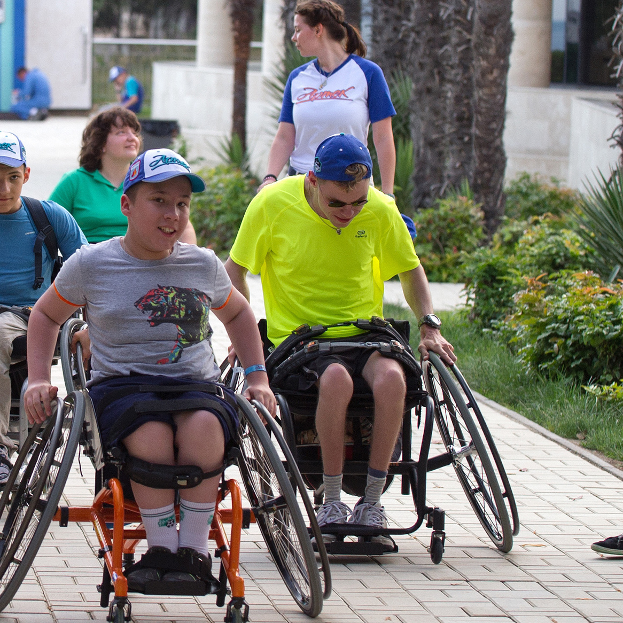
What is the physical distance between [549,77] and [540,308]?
21431mm

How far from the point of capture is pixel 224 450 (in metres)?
6.24

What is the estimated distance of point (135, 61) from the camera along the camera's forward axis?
62061 millimetres

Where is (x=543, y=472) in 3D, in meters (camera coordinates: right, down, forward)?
(1.11, 0.77, 9.95)

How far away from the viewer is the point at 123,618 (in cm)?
594

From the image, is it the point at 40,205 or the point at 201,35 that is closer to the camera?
the point at 40,205

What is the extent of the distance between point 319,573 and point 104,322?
3.44ft

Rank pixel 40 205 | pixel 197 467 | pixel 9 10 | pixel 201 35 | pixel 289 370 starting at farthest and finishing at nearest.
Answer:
1. pixel 9 10
2. pixel 201 35
3. pixel 40 205
4. pixel 289 370
5. pixel 197 467

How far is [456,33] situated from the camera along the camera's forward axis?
22102mm

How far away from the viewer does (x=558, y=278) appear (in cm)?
1439

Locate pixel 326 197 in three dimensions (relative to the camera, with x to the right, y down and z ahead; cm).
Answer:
(5, -42, 762)

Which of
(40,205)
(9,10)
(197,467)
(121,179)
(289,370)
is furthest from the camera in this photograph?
(9,10)

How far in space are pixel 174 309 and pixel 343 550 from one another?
49.7 inches

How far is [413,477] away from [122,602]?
6.66 feet

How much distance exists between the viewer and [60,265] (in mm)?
9023

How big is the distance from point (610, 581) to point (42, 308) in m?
2.22

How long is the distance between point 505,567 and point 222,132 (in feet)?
104

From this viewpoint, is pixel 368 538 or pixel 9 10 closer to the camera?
pixel 368 538

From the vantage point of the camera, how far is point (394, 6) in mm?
25431

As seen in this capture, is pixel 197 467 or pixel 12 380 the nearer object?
pixel 197 467

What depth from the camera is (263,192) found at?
8.11m

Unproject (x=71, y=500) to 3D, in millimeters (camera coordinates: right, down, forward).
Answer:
(-990, 783, 8608)

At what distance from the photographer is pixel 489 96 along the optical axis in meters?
20.5
